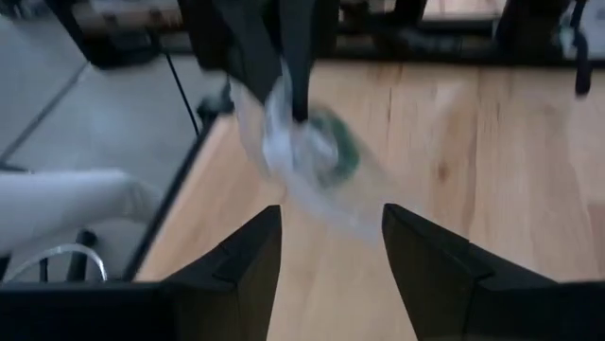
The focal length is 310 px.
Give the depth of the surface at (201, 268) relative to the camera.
6.3 centimetres
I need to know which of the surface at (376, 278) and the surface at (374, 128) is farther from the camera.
the surface at (374, 128)
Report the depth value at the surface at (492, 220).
27.5 centimetres
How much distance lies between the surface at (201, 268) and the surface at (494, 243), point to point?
28.1 centimetres
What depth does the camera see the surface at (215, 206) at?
34.3 centimetres
